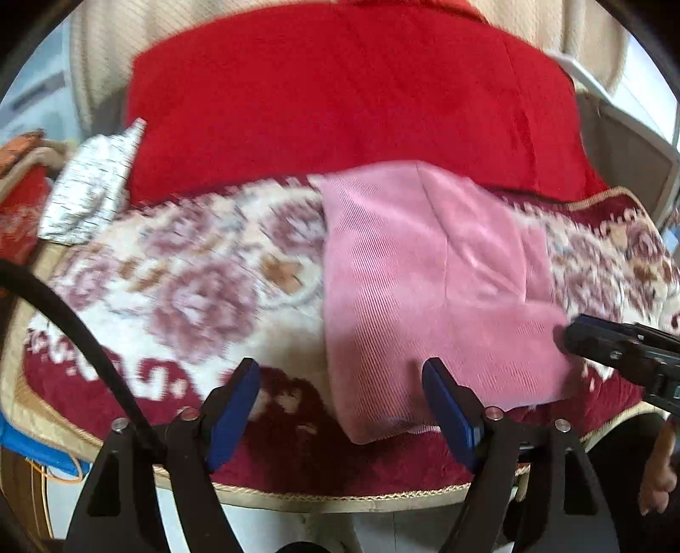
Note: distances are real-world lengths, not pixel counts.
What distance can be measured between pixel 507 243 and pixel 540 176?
47.1 centimetres

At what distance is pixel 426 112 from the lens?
42.7 cm

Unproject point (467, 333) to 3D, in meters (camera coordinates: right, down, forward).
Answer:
(0.070, 0.023, 0.130)

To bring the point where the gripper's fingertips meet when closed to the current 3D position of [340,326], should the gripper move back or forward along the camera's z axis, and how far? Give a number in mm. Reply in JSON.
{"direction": "forward", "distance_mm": 44}

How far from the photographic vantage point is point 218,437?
0.069m

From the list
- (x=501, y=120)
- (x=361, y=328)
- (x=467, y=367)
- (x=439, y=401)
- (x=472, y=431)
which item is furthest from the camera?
(x=501, y=120)

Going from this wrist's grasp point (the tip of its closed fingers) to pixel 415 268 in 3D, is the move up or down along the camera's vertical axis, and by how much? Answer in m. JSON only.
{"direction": "up", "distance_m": 0.052}

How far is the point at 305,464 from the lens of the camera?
0.546 feet

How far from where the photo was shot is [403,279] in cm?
17.8

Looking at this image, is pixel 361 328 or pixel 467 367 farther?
pixel 361 328

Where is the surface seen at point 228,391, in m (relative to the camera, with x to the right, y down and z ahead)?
(-0.045, 0.040, 0.093)

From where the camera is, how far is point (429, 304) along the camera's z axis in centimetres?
15.4

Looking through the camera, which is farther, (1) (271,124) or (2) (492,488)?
(1) (271,124)

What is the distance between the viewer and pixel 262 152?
45.3cm

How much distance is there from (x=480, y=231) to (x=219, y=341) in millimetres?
243

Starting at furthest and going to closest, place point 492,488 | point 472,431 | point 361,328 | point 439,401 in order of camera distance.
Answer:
point 361,328 → point 439,401 → point 472,431 → point 492,488

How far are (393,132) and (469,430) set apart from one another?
53.0cm

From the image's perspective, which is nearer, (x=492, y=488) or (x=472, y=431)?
(x=492, y=488)

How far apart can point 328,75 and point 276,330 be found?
20.74 inches

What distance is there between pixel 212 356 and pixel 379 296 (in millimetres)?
151

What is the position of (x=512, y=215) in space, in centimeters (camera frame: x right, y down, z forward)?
(17.3, -7.6, 21.0)

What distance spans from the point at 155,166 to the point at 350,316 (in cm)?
60.4

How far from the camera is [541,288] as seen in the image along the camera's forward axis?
0.570 ft

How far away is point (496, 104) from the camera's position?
40.0 centimetres

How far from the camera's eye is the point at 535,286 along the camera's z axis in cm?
17.4

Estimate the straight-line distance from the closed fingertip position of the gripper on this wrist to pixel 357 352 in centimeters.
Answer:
2.6

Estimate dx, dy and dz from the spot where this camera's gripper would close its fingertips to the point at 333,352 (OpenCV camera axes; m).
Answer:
(-0.004, 0.005, 0.040)
